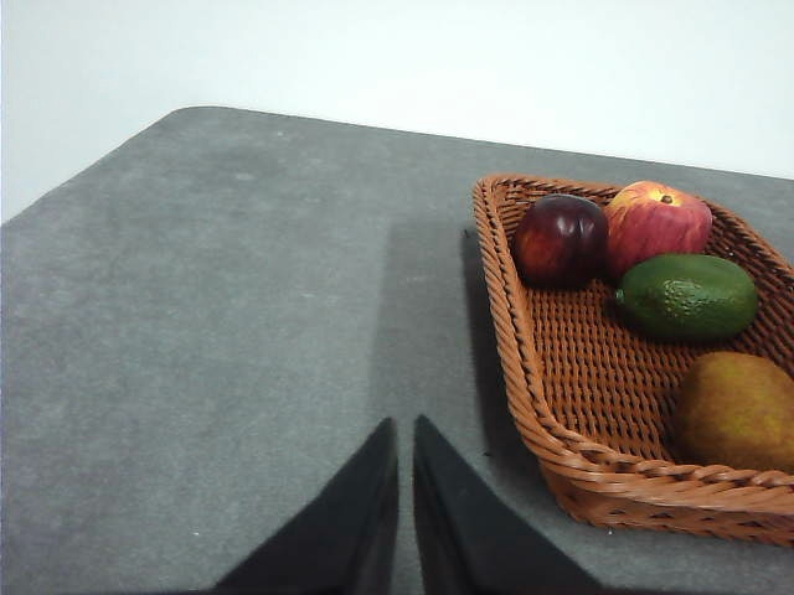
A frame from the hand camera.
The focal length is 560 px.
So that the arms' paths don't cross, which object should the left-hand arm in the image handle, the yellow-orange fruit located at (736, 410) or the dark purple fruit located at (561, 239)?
the dark purple fruit

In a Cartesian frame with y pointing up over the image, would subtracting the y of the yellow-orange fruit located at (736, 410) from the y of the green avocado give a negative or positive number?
positive

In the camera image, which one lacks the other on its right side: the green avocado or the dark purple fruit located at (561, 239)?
the green avocado

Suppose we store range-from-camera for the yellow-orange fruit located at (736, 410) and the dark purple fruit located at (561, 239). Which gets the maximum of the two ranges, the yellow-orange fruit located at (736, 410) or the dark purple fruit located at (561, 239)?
the dark purple fruit

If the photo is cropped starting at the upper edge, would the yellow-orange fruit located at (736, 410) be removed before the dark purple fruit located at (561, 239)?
no

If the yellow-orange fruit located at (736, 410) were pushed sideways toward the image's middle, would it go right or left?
left

